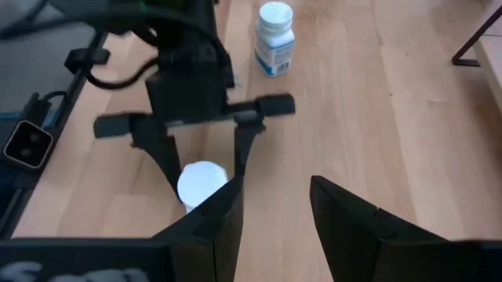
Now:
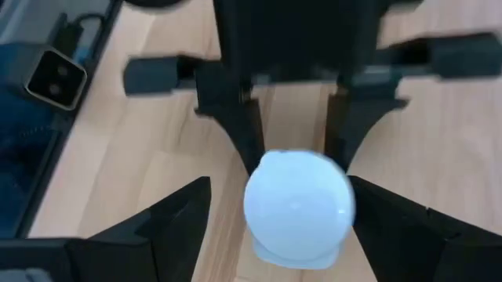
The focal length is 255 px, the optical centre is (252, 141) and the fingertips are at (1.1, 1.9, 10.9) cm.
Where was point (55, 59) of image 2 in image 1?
[29, 128]
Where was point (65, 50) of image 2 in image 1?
[36, 121]
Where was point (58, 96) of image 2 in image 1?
[28, 158]
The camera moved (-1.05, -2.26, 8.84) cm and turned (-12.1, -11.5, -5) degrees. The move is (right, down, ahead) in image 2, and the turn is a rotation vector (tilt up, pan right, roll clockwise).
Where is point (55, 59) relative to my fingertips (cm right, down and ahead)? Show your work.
Same point in image 1: (29, 128)
Lens distortion: small
Corrected for the turn = (29, 128) rotated by (12.1, 11.5, 5) degrees = (104, 62)
Shift in x = 104 - 55 = 49 px
Pixels from centre = 104 - 252 = -148 px
Depth = (focal length * move right - pixels from centre * move ahead) / shift = (255 * (-1.05) - (-148) * 8.84) / 49 = (-267.75 - (-1308.32)) / 49 = 1040.57 / 49 = 21.2 cm
Right of the camera ≈ -16.6 cm
Down from the camera ≈ -7.0 cm
From the fingertips = (right, down, depth) - fingertips = (-16.6, -7.0, 21.2) - (1.1, 1.9, 10.9) = (-17.7, -8.9, 10.3) cm
Is that point where the fingertips would close? no
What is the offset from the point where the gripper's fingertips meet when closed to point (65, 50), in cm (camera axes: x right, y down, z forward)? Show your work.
Same point in image 1: (36, 121)
Lens distortion: small
Corrected for the turn = (36, 121) rotated by (12.1, 11.5, 5) degrees = (109, 56)
Shift in x = 109 - 65 = 44 px
Pixels from centre = 109 - 252 = -143 px
Depth = (focal length * move right - pixels from centre * move ahead) / shift = (255 * (-1.05) - (-143) * 8.84) / 44 = (-267.75 - (-1264.12)) / 44 = 996.37 / 44 = 22.6 cm
Right of the camera ≈ -16.8 cm
Down from the camera ≈ -8.2 cm
From the fingertips = (right, down, depth) - fingertips = (-16.8, -8.2, 22.6) - (1.1, 1.9, 10.9) = (-17.9, -10.1, 11.7) cm
Is that point where the fingertips would close? no
